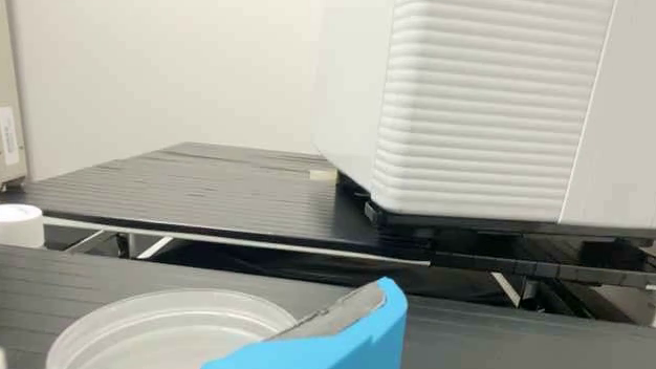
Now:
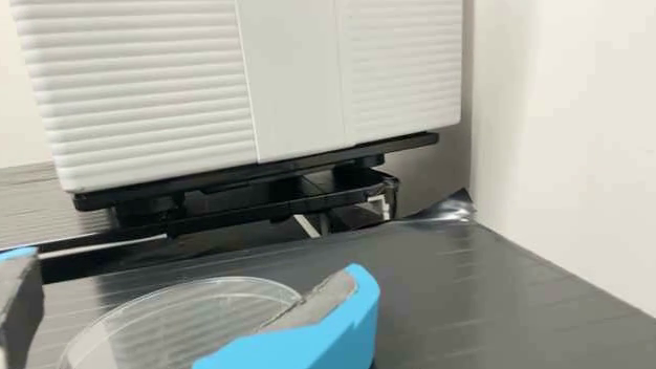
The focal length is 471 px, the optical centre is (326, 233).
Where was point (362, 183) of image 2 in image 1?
[638, 267]
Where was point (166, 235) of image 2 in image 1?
[428, 263]
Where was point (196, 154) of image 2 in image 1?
[504, 202]
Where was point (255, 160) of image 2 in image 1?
[555, 220]
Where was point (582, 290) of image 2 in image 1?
out of view
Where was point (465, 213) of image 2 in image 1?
out of view
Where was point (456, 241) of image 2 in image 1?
out of view
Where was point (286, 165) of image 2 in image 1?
[576, 230]
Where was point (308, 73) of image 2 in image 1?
[642, 148]
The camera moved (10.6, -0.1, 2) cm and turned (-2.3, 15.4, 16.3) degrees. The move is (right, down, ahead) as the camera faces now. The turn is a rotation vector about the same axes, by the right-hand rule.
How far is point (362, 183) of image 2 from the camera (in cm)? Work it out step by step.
In image 1: (638, 267)
Lens distortion: small
With the camera's turn undone = (638, 267) rotated by (2.3, -15.4, -16.3) degrees = (477, 184)
Shift in x = 477 - 362 = 115 px
Pixels from centre = 477 - 326 = 151 px
Depth = (focal length * move right - pixels from centre * move ahead) / shift = (471 * 10.6 - 151 * 2) / 115 = (4992.6 - 302) / 115 = 4690.6 / 115 = 40.8 cm
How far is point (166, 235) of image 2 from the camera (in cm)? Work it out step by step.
In image 1: (428, 263)
Lens distortion: small
With the camera's turn undone = (428, 263) rotated by (2.3, -15.4, -16.3) degrees = (303, 232)
Shift in x = 303 - 166 = 137 px
Pixels from centre = 303 - 326 = -23 px
Depth = (focal length * move right - pixels from centre * move ahead) / shift = (471 * 10.6 - (-23) * 2) / 137 = (4992.6 - (-46)) / 137 = 5038.6 / 137 = 36.8 cm
